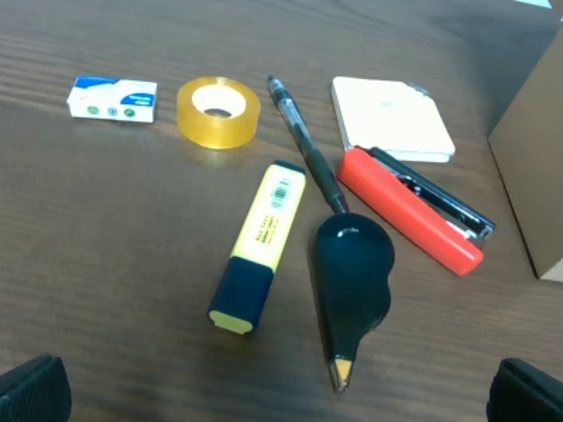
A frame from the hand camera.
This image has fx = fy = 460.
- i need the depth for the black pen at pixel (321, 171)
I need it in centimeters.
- Approx. 29.5 cm
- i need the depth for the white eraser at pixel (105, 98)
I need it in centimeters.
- Approx. 29.3 cm
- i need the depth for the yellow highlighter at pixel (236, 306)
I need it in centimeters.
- Approx. 21.6 cm
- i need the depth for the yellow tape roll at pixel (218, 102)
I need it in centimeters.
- Approx. 31.1 cm
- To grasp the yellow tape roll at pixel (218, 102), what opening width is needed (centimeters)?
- Approx. 5.3 cm
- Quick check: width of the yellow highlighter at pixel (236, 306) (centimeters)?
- Approx. 2.4 cm
